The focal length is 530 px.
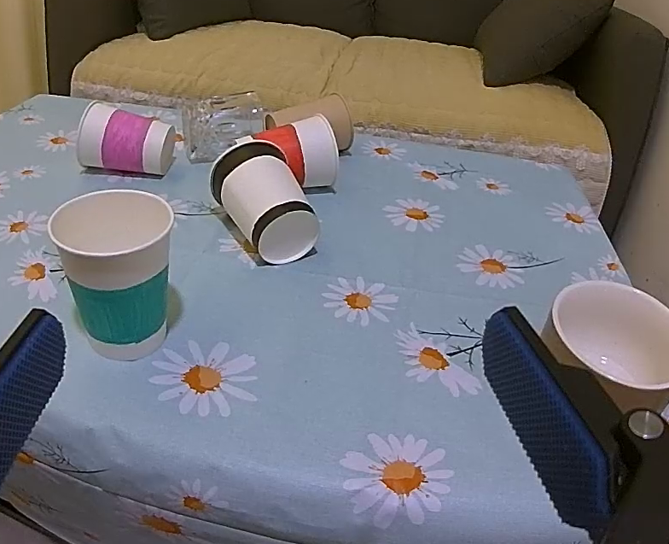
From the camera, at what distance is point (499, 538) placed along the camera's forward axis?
25.4 centimetres

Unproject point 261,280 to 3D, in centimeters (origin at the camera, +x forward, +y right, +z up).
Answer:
(40.0, -5.5, -0.7)

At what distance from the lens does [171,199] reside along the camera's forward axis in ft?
1.589

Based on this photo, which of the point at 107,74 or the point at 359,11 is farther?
the point at 359,11

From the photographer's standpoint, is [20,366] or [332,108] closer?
[20,366]

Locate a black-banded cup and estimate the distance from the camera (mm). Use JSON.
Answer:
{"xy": [268, 207], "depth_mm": 392}

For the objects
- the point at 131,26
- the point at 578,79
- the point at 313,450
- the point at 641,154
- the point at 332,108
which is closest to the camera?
the point at 313,450

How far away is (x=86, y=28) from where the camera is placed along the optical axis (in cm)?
96.2

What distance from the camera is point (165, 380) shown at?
30.6cm

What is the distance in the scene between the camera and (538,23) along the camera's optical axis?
37.64 inches

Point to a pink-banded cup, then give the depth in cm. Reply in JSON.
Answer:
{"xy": [127, 137], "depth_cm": 47.9}

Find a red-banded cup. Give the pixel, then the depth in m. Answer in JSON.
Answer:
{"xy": [302, 145], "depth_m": 0.482}

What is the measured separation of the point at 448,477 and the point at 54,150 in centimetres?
53.6

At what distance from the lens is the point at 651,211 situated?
0.872 metres

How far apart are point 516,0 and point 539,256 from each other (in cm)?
89.3

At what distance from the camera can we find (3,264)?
36.6cm

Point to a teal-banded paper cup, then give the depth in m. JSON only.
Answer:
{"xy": [116, 273], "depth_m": 0.265}

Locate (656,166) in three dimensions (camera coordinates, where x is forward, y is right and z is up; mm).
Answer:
(861, 628, 169)

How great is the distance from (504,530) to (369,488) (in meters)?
0.081

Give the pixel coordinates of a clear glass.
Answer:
(225,122)

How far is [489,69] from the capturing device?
101.2 centimetres

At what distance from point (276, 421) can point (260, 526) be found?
63mm

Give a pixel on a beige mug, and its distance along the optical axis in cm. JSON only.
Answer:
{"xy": [622, 357], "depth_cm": 28.7}
